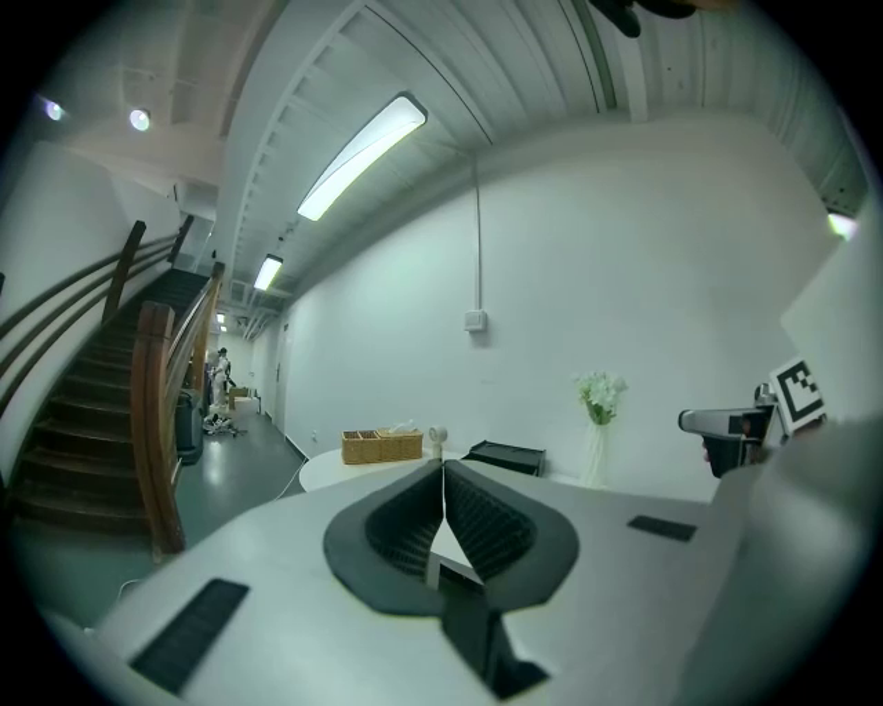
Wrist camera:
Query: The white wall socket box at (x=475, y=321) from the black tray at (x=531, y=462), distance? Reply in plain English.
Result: Around 58.6 cm, point to point.
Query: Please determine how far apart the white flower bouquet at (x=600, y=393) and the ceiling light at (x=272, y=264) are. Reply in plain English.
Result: Close to 334.5 cm.
